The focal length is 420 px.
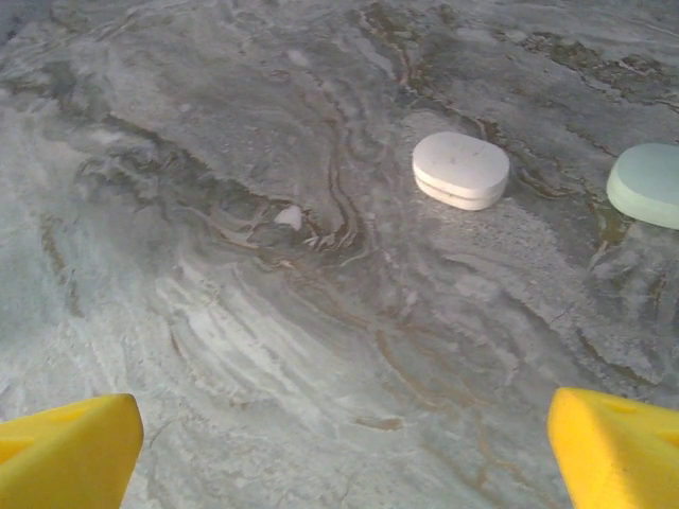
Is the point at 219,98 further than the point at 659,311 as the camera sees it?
Yes

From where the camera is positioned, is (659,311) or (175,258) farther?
(175,258)

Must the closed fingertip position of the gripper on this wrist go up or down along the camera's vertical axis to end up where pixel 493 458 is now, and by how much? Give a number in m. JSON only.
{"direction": "down", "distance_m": 0.061}

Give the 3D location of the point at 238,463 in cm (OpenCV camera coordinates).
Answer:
(-5.5, 11.1, 21.9)

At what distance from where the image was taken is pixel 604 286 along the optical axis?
8.71 inches

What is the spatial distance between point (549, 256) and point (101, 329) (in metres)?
0.292

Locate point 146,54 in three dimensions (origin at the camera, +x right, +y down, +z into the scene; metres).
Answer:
(-0.210, -0.217, 0.445)

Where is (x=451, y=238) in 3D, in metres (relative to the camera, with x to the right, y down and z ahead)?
(0.068, -0.010, 0.256)

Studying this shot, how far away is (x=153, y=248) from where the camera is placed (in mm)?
307

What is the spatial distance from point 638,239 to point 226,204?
0.267 meters

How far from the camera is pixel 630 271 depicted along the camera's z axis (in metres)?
0.222

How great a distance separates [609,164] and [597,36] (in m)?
0.125

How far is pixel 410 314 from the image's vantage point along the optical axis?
0.238 meters

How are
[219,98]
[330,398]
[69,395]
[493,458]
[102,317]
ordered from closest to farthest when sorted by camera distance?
[493,458] < [330,398] < [69,395] < [102,317] < [219,98]

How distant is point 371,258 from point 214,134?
19.0 cm

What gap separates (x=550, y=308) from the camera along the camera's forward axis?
0.222 meters

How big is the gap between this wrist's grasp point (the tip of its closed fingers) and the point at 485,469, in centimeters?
13.7

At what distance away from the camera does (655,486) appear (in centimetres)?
6.5

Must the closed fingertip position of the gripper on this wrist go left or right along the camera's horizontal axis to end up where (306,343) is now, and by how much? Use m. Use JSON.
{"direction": "left", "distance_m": 0.022}

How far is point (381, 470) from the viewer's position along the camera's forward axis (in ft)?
0.665

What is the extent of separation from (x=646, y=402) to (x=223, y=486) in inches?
8.36

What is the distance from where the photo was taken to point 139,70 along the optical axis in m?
0.433

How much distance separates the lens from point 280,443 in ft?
0.720

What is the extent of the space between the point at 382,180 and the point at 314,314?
106mm

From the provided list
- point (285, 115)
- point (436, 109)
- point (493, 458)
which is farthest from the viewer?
point (285, 115)

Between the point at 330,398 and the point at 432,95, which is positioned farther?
the point at 432,95

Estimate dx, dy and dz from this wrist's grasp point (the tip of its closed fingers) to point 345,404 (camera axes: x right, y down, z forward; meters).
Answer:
(0.001, 0.045, 0.129)
